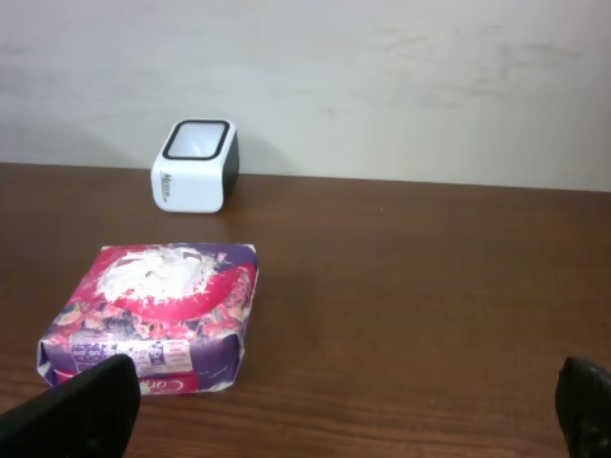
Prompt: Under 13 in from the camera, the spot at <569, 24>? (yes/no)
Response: No

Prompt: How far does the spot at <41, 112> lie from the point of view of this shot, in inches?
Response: Close to 26.5 in.

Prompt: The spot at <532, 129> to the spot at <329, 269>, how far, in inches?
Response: Somewhere around 14.2 in.

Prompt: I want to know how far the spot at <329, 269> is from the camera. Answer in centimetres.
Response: It's roughly 42.7 cm from the lens.

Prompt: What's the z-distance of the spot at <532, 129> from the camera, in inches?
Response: Close to 21.4 in.

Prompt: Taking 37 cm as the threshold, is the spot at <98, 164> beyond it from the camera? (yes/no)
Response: Yes

